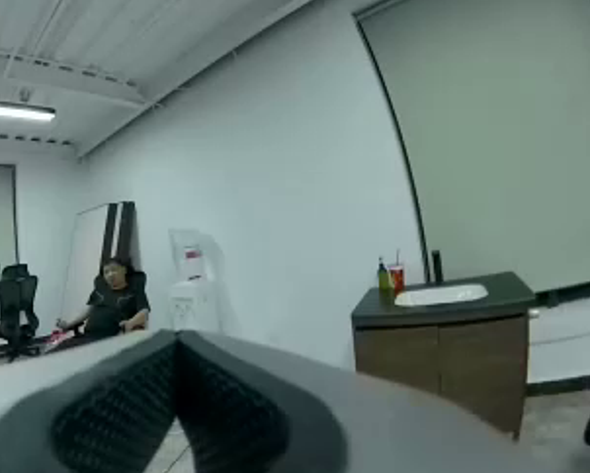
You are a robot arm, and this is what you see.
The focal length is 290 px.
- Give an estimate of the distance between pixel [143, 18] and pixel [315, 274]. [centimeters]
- 222.5 cm
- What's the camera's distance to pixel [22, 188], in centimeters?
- 266.8 cm
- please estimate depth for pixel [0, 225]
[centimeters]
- 245.9 cm
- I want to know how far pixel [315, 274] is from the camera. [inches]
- 83.2 in
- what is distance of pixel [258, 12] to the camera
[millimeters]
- 1781 mm
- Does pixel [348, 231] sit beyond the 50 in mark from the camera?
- Yes
